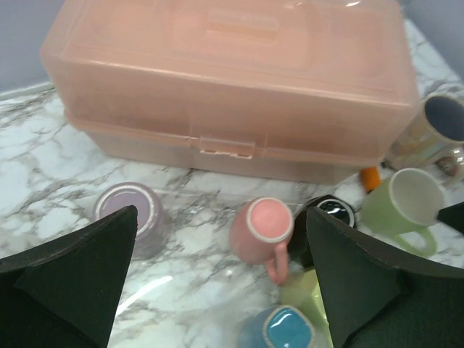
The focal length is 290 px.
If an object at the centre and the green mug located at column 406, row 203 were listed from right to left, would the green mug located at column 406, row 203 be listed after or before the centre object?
Before.
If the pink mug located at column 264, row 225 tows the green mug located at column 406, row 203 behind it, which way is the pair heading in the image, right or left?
Left.
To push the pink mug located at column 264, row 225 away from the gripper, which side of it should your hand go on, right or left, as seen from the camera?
Left.
